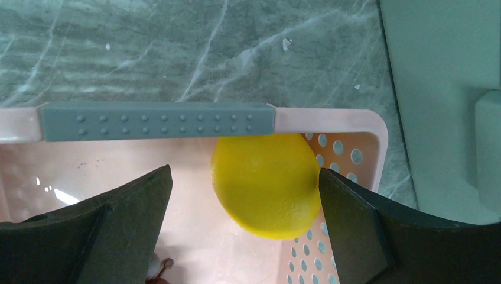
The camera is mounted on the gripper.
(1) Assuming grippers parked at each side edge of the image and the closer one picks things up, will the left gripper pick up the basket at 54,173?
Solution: yes
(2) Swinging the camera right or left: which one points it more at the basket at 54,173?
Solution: left
